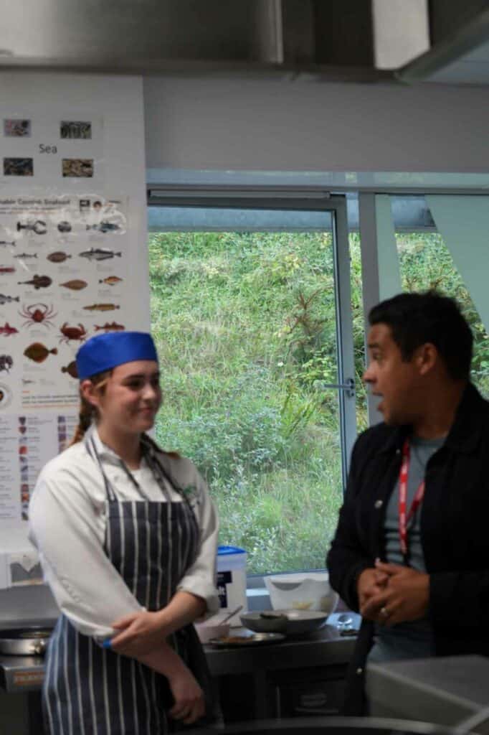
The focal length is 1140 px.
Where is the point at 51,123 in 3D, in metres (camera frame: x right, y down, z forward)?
(-0.57, -0.72, 3.36)

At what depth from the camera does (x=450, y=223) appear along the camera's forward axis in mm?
4102

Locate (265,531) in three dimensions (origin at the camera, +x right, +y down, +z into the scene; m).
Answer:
(0.07, 0.56, 3.92)

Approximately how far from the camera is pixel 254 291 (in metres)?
3.95

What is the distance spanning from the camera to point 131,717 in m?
2.41

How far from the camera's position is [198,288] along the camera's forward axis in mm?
3896

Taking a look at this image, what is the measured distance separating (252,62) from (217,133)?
38cm

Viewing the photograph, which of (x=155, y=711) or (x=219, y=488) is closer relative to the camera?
(x=155, y=711)

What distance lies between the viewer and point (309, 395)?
157 inches

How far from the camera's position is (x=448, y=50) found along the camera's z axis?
103 inches

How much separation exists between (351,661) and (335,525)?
1516 millimetres

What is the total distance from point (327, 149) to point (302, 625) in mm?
1503

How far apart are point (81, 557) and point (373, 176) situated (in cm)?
192

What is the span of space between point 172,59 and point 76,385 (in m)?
0.97

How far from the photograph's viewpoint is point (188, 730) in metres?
2.47

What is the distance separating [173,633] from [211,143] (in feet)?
5.39

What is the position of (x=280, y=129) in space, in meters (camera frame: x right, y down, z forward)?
(0.12, -0.76, 3.63)

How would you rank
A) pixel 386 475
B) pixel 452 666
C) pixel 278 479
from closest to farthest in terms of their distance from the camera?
pixel 452 666
pixel 386 475
pixel 278 479

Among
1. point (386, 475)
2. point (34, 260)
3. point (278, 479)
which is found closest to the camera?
point (386, 475)

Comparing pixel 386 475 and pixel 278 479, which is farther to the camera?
pixel 278 479

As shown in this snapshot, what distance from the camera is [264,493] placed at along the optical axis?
3.94 meters

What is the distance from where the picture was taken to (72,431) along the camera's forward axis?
3307 mm

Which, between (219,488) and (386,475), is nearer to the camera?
(386,475)
